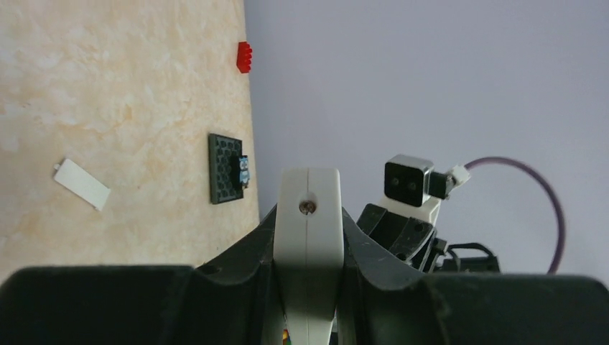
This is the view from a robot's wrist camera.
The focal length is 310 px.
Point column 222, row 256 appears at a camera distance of 86 millimeters.
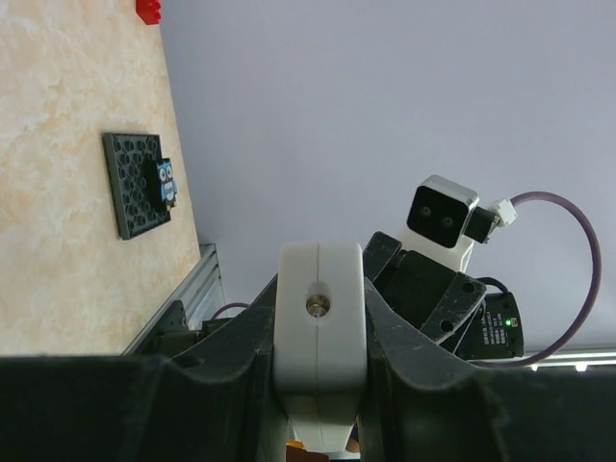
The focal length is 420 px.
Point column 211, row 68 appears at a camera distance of 735 millimeters.
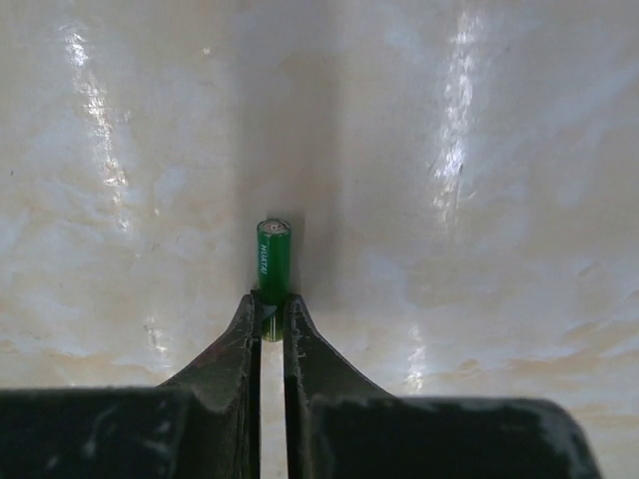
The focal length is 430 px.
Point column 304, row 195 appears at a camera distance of 129 millimeters.
